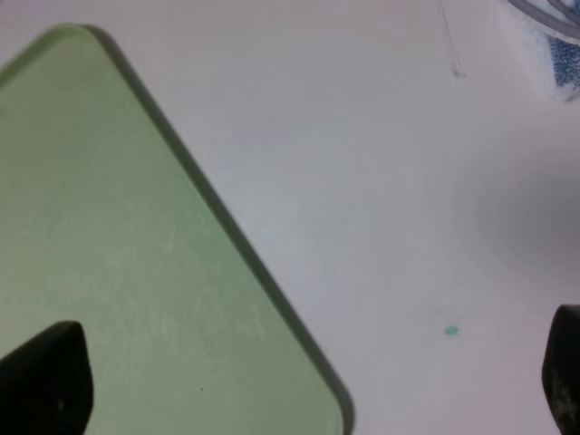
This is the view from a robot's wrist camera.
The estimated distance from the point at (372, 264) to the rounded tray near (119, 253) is 192 millimeters.
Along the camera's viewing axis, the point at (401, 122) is 376 millimeters out.
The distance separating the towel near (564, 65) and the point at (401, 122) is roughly 105 millimeters.
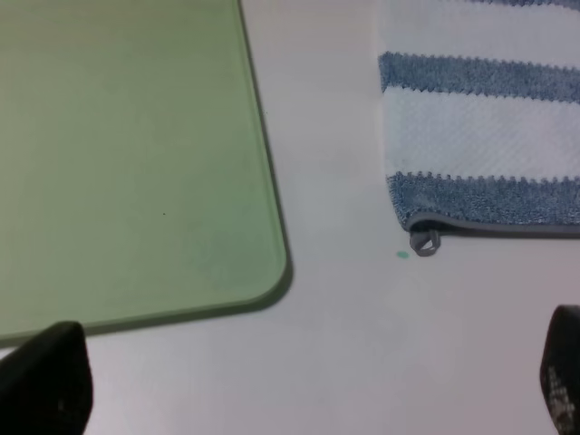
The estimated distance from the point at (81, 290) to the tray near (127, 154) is 122 millimeters.
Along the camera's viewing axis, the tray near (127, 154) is 448 millimeters out.
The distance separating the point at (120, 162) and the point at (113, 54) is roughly 129 millimeters.
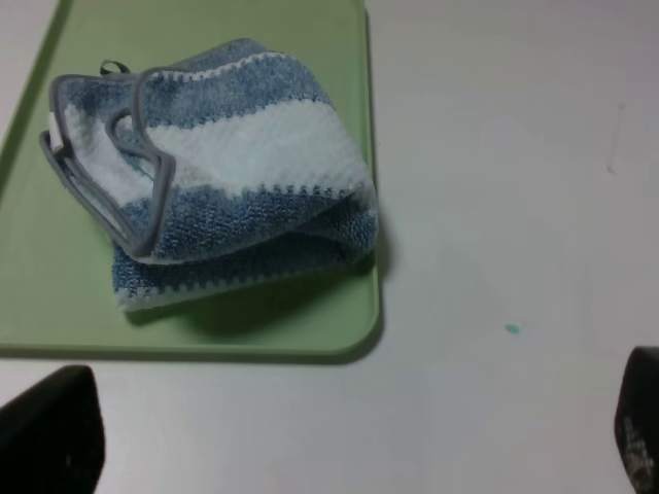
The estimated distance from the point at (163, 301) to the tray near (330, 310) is 102 millimeters.
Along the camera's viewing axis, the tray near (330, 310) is 395 millimeters out.
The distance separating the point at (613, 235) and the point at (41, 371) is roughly 380 millimeters.
